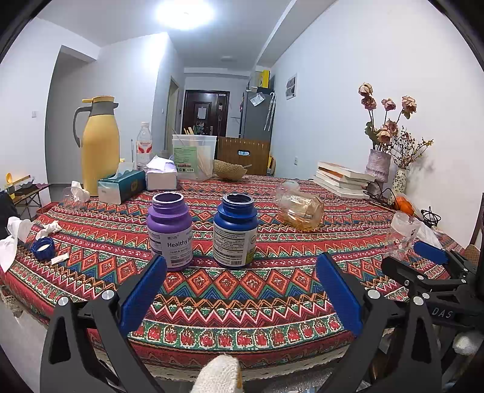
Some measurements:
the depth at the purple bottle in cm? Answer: 21.1 cm
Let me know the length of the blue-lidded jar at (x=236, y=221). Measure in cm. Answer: 10.8 cm
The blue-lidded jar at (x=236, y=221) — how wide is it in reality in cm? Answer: 5.7 cm
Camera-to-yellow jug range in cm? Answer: 40.8 cm
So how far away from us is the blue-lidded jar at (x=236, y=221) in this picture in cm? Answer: 23.7 cm
